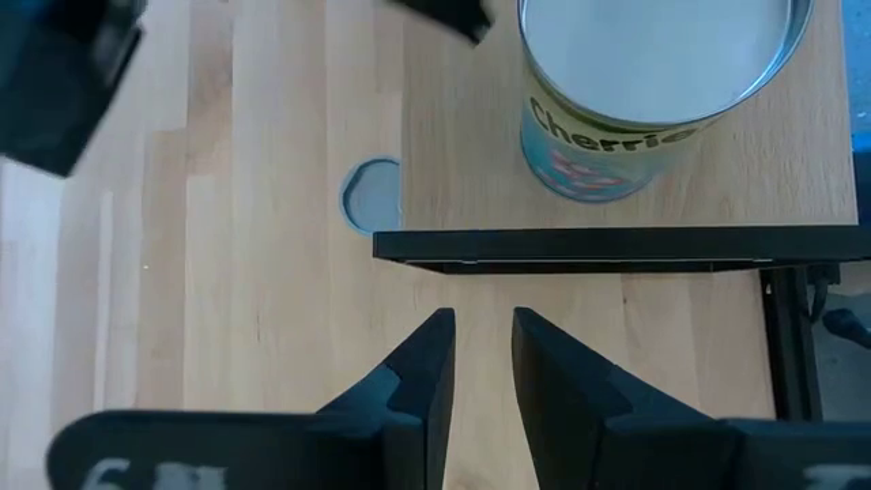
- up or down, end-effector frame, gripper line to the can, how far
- 5.9 centimetres up
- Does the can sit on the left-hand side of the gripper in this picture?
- No
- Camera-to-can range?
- 11.6 centimetres
